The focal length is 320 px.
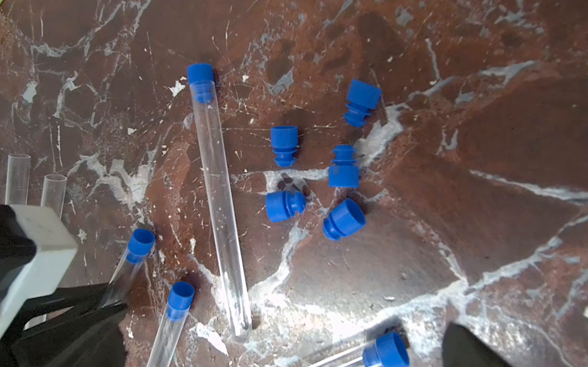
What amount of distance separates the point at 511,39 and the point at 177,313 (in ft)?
0.771

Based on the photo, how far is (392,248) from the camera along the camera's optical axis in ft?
0.576

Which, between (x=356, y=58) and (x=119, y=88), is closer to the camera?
(x=356, y=58)

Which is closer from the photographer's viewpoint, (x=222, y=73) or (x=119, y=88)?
(x=222, y=73)

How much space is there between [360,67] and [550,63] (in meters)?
0.082

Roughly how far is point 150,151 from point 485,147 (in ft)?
0.671

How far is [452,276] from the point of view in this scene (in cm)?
16.8

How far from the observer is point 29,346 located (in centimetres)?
17.6

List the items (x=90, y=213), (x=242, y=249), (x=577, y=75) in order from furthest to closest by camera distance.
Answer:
(x=90, y=213), (x=242, y=249), (x=577, y=75)

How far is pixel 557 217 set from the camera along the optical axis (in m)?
0.150

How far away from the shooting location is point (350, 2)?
166mm

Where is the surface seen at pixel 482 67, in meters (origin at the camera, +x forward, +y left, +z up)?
(0.151, -0.088, 0.051)

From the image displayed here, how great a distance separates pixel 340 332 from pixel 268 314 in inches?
1.76

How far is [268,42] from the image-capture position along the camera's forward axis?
0.184 metres

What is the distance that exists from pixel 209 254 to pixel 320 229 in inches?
3.11

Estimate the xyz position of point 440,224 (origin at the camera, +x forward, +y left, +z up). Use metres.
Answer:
(0.166, -0.072, -0.018)

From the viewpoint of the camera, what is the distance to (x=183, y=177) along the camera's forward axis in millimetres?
216

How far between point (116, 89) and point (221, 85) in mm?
91

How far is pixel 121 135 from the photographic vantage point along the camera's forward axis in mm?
231

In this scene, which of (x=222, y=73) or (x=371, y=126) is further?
(x=222, y=73)

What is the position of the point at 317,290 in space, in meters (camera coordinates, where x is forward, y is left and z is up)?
(0.193, -0.013, -0.057)

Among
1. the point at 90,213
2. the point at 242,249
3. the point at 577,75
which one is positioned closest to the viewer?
the point at 577,75

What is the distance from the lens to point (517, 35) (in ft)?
0.475
